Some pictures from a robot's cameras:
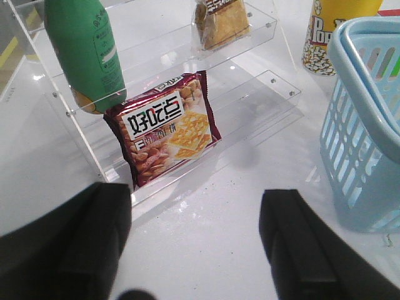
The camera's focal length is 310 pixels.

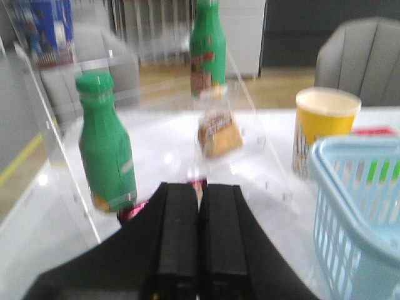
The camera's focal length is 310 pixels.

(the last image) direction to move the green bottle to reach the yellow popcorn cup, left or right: right
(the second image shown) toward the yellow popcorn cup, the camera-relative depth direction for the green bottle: farther
